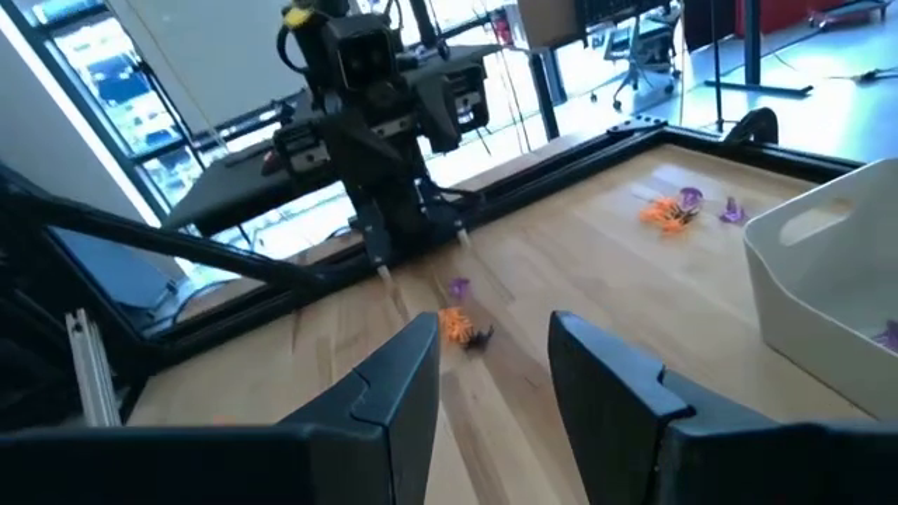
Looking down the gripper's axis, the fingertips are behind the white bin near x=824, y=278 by 19.0 centimeters.
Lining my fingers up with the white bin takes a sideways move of 24.2 centimeters right.
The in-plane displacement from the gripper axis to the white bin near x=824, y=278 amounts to 24.2 centimeters right and 7.1 centimeters down.
